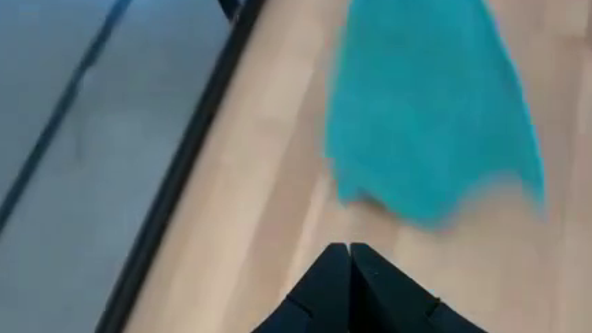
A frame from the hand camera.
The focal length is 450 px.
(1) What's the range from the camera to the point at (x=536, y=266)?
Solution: 372 mm
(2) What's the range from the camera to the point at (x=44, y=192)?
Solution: 1643 mm
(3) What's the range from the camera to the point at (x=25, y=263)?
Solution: 1518 mm
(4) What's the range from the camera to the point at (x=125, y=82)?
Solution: 1807 mm
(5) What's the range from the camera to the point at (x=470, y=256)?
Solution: 390 mm
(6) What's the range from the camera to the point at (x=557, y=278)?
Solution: 364 mm
